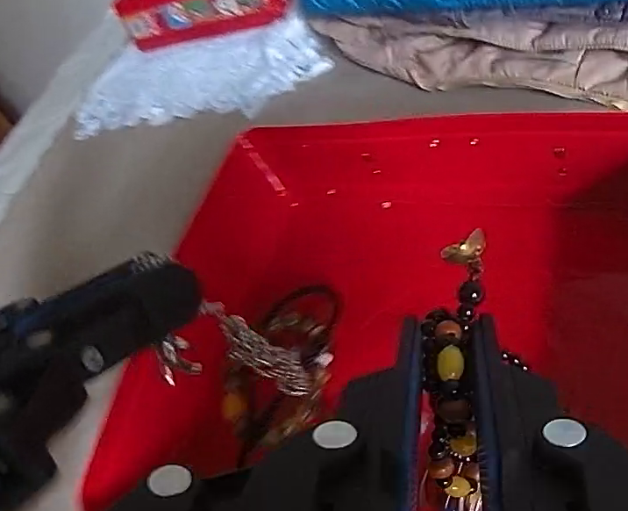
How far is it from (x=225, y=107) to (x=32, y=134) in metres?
0.412

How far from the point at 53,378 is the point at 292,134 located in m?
0.214

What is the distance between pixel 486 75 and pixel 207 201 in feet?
0.632

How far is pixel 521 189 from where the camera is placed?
0.263 meters

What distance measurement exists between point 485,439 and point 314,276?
0.771ft

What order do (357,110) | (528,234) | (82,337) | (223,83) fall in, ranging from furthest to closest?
(223,83)
(357,110)
(528,234)
(82,337)

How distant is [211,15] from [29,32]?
0.923 metres

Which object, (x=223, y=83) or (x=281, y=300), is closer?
(x=281, y=300)

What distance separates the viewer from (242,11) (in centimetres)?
47.5

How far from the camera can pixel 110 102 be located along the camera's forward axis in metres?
0.543

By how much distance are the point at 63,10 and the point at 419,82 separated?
0.981m

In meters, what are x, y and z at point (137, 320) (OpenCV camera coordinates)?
(-0.046, 0.017, 0.134)

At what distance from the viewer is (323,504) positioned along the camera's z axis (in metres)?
0.073

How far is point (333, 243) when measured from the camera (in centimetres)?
32.2

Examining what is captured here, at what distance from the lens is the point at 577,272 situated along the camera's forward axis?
23.8cm

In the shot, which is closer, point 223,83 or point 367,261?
point 367,261

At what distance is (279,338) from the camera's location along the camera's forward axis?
29.5 centimetres

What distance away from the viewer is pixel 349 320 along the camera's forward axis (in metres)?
0.288

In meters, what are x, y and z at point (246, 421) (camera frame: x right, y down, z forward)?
(-0.038, 0.087, 0.275)

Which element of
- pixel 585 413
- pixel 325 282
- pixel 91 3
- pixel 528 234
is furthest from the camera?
pixel 91 3

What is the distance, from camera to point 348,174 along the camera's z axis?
0.307 metres

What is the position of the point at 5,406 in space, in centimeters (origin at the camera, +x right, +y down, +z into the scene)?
(-6.2, 3.0, 9.0)

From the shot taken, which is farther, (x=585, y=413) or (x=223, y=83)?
(x=223, y=83)
